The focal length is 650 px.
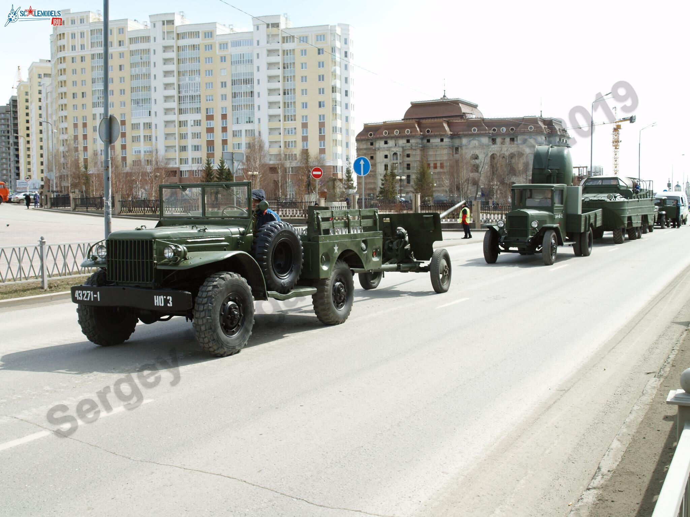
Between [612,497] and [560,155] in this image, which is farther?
[560,155]

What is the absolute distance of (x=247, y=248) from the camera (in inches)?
333

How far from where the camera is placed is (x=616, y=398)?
6109 mm

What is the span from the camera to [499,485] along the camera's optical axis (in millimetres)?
4223

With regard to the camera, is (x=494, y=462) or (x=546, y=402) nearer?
(x=494, y=462)

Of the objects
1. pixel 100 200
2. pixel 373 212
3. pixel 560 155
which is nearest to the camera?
pixel 373 212

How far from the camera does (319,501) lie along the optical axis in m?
3.96

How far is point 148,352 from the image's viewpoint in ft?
26.1

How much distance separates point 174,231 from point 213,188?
123 cm

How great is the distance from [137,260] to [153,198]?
158ft

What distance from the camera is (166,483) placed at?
4.20 meters

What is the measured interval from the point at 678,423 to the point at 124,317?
6.71m

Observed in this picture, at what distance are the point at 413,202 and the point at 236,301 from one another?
101 feet

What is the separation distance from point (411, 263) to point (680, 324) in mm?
5023

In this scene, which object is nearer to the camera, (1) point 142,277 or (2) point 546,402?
(2) point 546,402

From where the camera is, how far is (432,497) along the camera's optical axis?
4043mm

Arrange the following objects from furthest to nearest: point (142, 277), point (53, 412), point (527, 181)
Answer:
point (527, 181) > point (142, 277) > point (53, 412)

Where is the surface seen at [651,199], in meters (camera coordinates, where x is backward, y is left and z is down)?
(-32.50, -15.23, -2.96)

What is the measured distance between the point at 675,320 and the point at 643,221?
75.6 feet

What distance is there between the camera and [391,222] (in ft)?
43.4

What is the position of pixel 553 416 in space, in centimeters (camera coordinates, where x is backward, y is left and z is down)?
(-558, -177, 135)

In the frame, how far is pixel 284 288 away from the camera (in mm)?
8656

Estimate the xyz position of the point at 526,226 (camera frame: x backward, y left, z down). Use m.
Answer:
(-19.22, -5.34, -0.95)
